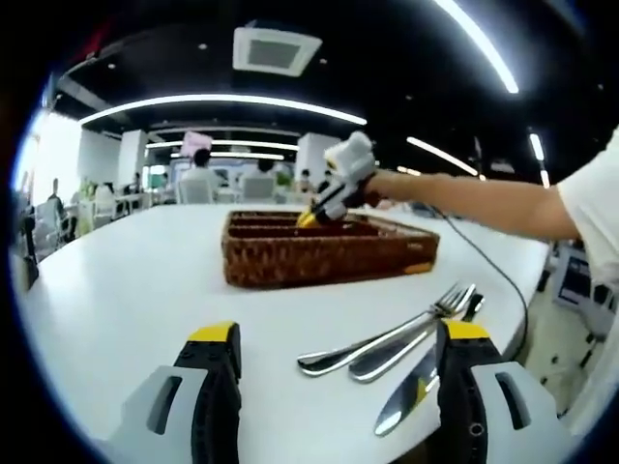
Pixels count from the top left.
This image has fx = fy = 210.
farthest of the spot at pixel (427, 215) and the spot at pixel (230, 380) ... The spot at pixel (427, 215).
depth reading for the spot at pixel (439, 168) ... 4.462 m.
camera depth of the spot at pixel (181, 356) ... 0.061 m.
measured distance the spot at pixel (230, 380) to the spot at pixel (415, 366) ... 0.115 m.
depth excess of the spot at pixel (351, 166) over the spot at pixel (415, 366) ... 0.202 m.
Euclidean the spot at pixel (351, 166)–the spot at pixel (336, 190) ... 0.065 m.
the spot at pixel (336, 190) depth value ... 0.369 m.
